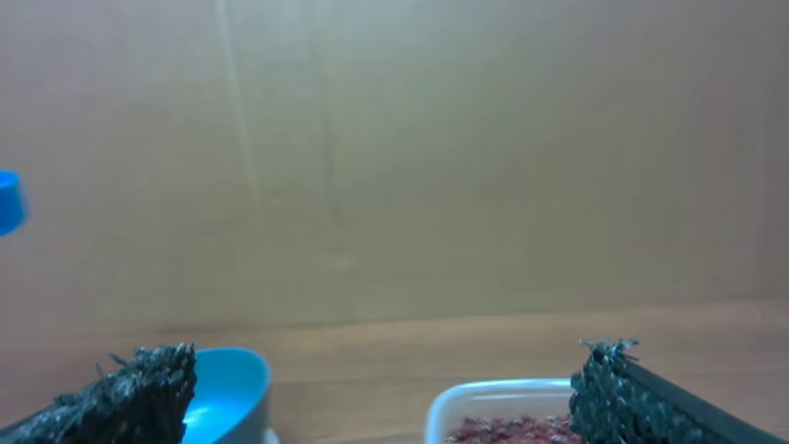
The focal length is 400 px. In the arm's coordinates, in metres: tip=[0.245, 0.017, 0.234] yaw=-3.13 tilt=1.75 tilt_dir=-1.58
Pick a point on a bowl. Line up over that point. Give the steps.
Bowl: pixel (234, 363)
Where the gripper would land: below the image
Gap right in the image ≈ -0.190 m
Gap up in the image ≈ 0.281 m
Image right, in the arm's axes = (cos(yaw), sin(yaw)) = (cos(-3.13), sin(-3.13)) = (-1.000, -0.012)
Image up, in the arm's axes = (-sin(yaw), cos(yaw)) = (0.012, -1.000)
Move = gap right × image right + gap up × image up = -0.190 × (-1.000, -0.012) + 0.281 × (0.012, -1.000) = (0.193, -0.279) m
New position = tip + move = (0.245, 0.017) + (0.193, -0.279) = (0.438, -0.262) m
Distance to move = √(0.193² + (-0.279)²) = 0.339 m
Already lined up (within 0.02 m)? 0.339 ≥ 0.02, so no
